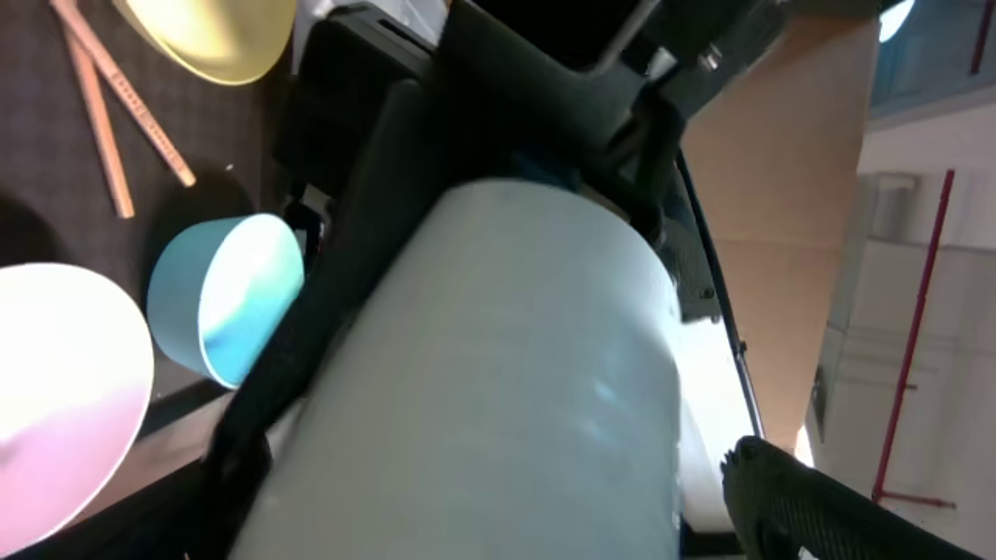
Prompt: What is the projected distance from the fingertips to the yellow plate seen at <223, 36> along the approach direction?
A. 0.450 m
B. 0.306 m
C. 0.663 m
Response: B

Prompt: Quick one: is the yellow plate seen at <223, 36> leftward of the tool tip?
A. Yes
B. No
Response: A

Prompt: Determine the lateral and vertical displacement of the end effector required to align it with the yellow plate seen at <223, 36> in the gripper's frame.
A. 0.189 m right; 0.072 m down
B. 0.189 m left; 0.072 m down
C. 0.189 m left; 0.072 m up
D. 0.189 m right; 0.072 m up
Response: C

